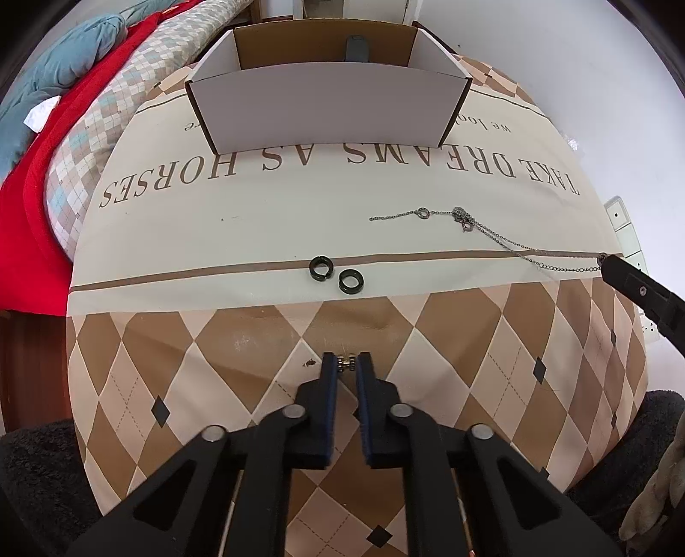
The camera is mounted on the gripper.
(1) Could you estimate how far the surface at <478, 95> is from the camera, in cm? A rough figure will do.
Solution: approximately 22 centimeters
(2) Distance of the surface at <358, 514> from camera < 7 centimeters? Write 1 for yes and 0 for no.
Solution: 0
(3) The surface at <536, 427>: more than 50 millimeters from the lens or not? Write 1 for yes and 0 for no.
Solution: 1
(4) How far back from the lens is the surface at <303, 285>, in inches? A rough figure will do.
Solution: approximately 6 inches
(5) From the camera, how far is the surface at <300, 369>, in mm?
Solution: approximately 129 millimeters
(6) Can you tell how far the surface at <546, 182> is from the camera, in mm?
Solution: approximately 187 millimeters
